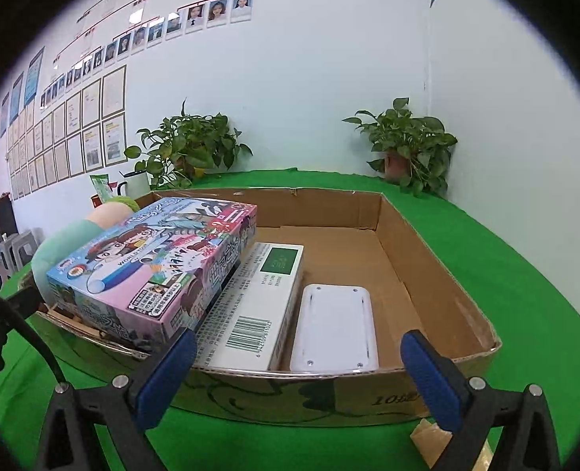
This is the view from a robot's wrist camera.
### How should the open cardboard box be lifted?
Support it from underneath or by opposite walls and keep it level so the contents don't slide out.

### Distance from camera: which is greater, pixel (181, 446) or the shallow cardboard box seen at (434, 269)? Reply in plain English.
Of pixel (181, 446) and the shallow cardboard box seen at (434, 269), the more remote from the camera is the shallow cardboard box seen at (434, 269).

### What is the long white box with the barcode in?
The open cardboard box

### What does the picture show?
A gripper faces an open cardboard box holding a colourful box and white items on a green surface, with potted plants and a white wall with papers and photos behind.

